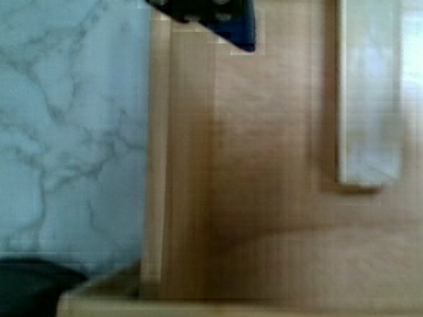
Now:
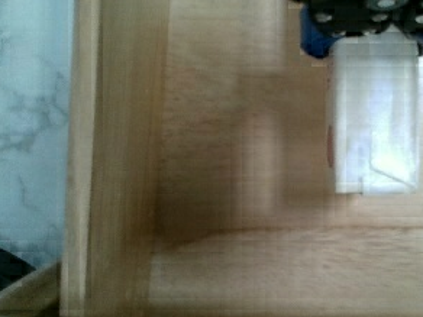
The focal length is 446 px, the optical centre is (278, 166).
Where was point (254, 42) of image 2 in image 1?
[288, 64]
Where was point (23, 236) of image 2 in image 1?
[92, 259]
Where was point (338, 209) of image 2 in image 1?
[375, 207]
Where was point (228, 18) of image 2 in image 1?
[265, 46]
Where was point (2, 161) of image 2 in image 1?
[73, 189]
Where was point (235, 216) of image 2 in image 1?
[281, 219]
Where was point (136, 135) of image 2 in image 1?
[195, 142]
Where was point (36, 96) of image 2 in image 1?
[103, 130]
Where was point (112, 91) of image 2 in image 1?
[177, 98]
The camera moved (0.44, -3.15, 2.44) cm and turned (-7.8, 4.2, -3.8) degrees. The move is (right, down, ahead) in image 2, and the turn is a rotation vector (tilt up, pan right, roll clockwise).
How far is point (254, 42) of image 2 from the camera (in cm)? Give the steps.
Match in image 1: (288, 64)
Lens distortion: small
Without the rotation = (288, 64) rotated by (7.8, -4.2, 3.8) degrees = (264, -3)
Parallax in y = -3 - 42 = -45 px
Pixels from centre = -3 - 166 = -169 px
Depth = (focal length * move down - pixels from centre * move ahead) / parallax = (446 * (-3.15) - (-169) * 2.44) / (-45) = (-1404.9 - (-412.36)) / (-45) = -992.54 / (-45) = 22.1 cm
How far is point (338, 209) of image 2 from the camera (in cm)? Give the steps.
Match in image 1: (375, 207)
Lens distortion: small
Without the rotation = (375, 207) rotated by (7.8, -4.2, 3.8) degrees = (340, 151)
Parallax in y = 151 - 209 = -58 px
Pixels from centre = 151 - 166 = -15 px
Depth = (focal length * move down - pixels from centre * move ahead) / parallax = (446 * (-3.15) - (-15) * 2.44) / (-58) = (-1404.9 - (-36.6)) / (-58) = -1368.3 / (-58) = 23.6 cm
